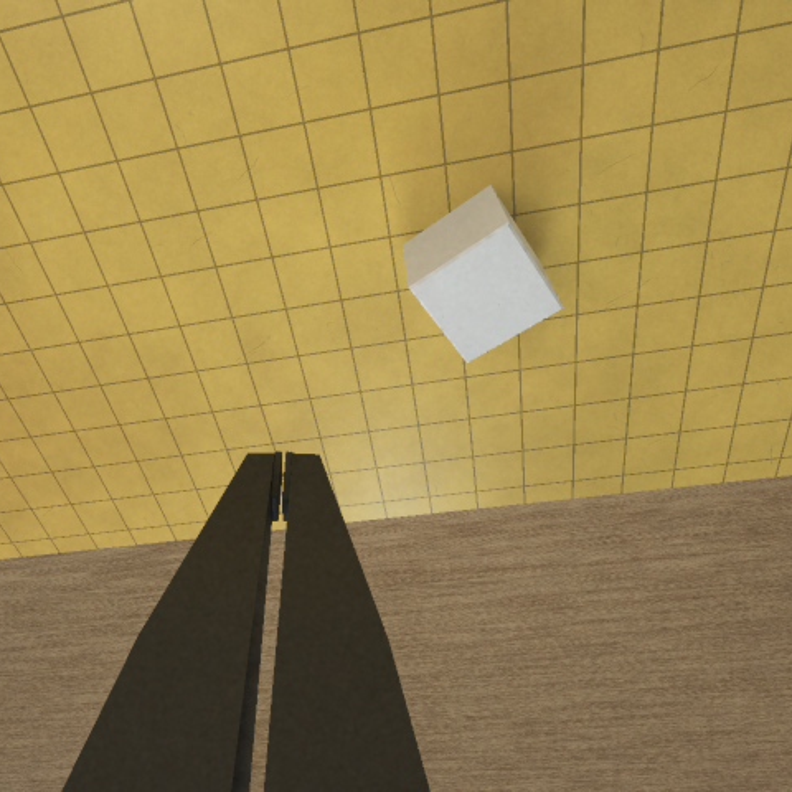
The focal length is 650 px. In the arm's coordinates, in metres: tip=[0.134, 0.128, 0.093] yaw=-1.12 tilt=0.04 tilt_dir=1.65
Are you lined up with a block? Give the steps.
Block: pixel (479, 276)
Where the gripper would land: (314, 258)
Offset right in the picture ≈ 0.066 m
Offset up in the picture ≈ 0.015 m, ignoring height (the point only appears below the landing spot because of the viewpoint)
Picture right, in the arm's axes = (cos(yaw), sin(yaw)) = (cos(-1.12), sin(-1.12)) = (0.436, -0.900)
Picture up, in the arm's axes = (-sin(yaw), cos(yaw)) = (0.900, 0.436)
Move = offset right · picture right + offset up · picture up = 0.066 · (0.436, -0.900) + 0.015 · (0.900, 0.436) = (0.042, -0.053) m
Goal = tip + move = (0.134, 0.128) + (0.042, -0.053) = (0.176, 0.075) m
Length of the move = √(0.042² + (-0.053)²) = 0.068 m
Lined up (within 0.02 m)? 0.068 ≥ 0.02, so no
